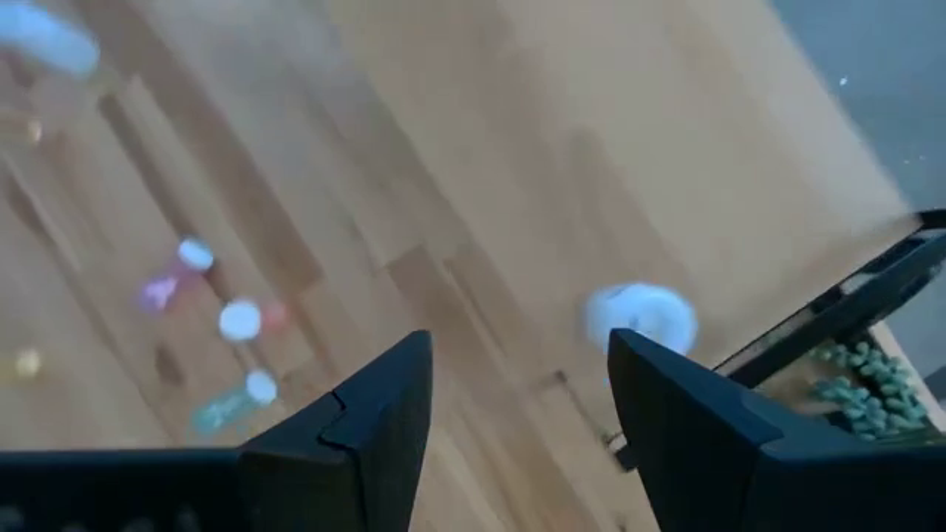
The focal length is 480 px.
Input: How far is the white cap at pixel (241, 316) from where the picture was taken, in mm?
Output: Somewhere near 333 mm.
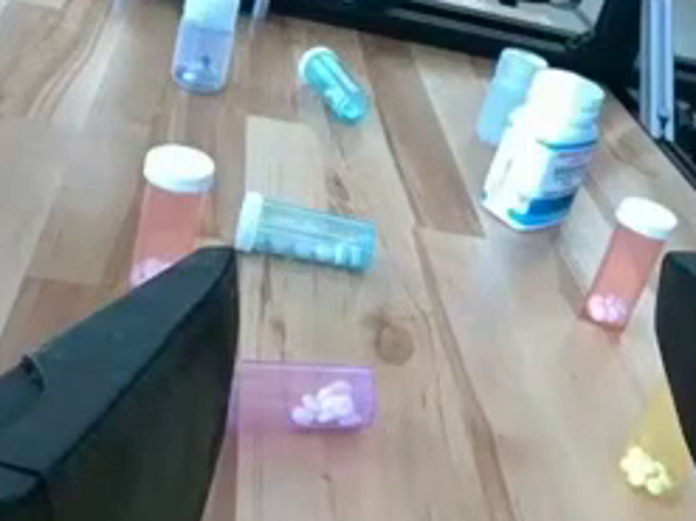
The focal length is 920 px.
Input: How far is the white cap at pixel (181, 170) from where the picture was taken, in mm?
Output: Somewhere near 351 mm.
